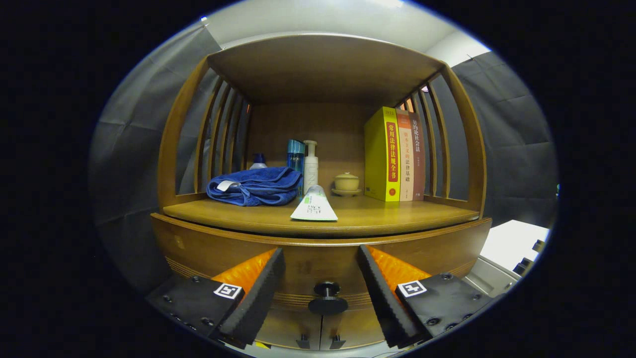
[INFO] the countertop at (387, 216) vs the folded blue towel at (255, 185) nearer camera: countertop
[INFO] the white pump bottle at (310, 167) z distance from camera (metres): 0.527
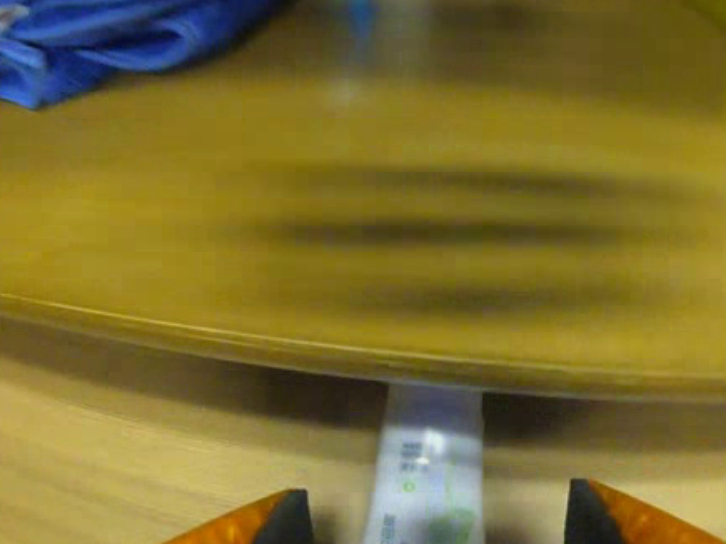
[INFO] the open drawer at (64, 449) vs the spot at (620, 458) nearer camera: spot at (620, 458)
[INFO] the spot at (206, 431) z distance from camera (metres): 0.217
